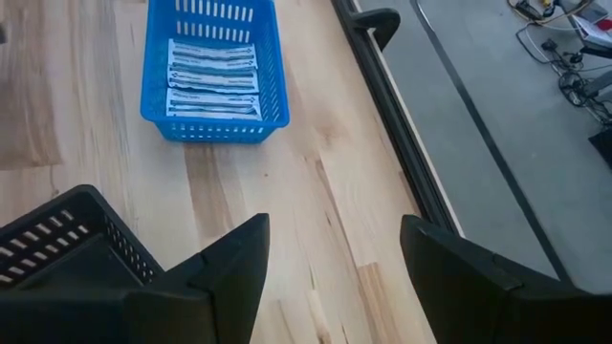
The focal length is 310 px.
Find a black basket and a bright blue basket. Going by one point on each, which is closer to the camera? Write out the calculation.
Black basket: pixel (69, 245), depth ≈ 21.9 cm
Bright blue basket: pixel (222, 23), depth ≈ 32.4 cm
Compare the depths: 21.9 < 32.4
Closer: black basket
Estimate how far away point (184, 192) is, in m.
0.27
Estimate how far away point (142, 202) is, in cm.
25.4
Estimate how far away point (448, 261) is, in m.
0.08
